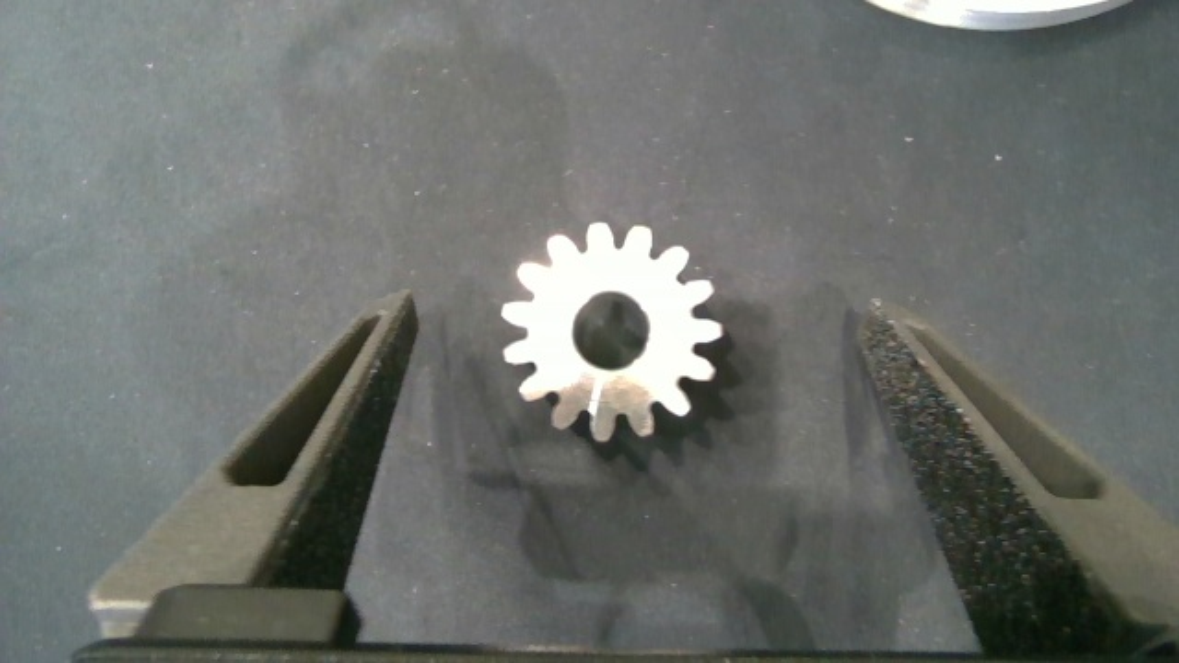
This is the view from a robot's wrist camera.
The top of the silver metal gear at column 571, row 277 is 1.1 inches above the table.
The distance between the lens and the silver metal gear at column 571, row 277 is 4.6 inches.
